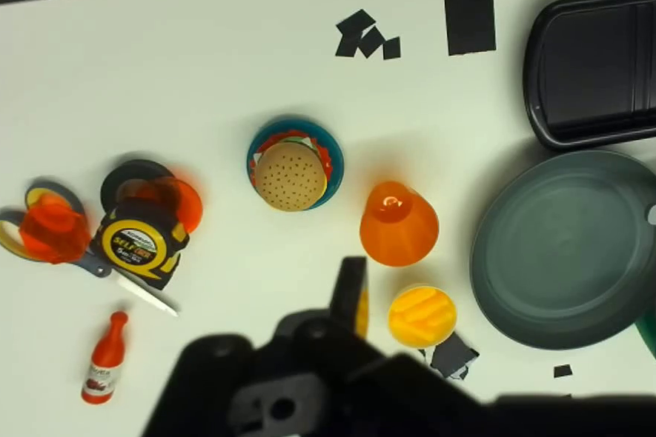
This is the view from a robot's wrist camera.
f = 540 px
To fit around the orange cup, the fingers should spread 3.2 inches.
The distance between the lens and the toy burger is 20.3 inches.
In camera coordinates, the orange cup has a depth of 22.6 inches.
